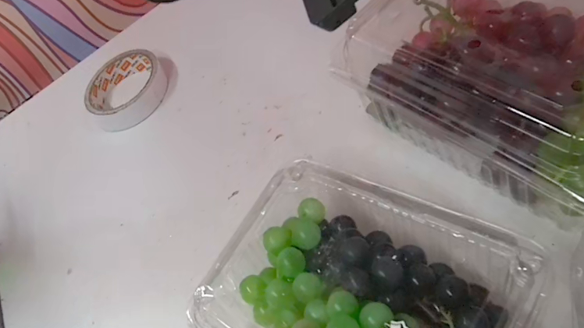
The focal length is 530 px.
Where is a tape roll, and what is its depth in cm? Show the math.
Location: (126, 89)
Edges: (97, 115), (159, 63)
Size in pixels = sqrt((159 - 97)**2 + (115 - 63)**2) = 81 px
Physical size ~ 8.6 cm
Distance = focal length * physical size / size in pixels = 530 * 8.6 / 81 = 56.3 cm
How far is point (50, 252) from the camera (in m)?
0.504
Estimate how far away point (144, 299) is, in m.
0.428
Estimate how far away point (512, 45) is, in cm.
34.8
